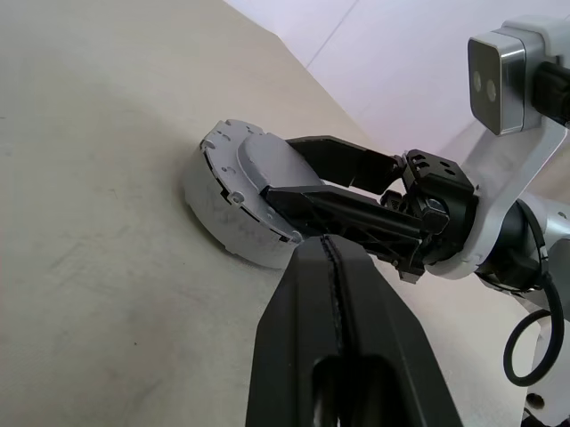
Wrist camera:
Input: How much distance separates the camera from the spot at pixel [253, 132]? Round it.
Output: 0.21 m
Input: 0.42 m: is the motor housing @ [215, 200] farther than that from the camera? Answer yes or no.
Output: no
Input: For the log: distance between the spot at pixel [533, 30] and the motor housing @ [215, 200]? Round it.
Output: 0.15 m
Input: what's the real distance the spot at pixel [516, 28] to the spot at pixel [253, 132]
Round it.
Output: 0.14 m
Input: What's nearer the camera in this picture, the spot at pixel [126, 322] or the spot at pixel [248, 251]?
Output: the spot at pixel [126, 322]
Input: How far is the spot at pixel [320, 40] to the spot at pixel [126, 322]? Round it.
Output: 0.73 m
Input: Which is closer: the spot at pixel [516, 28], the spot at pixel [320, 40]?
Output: the spot at pixel [516, 28]
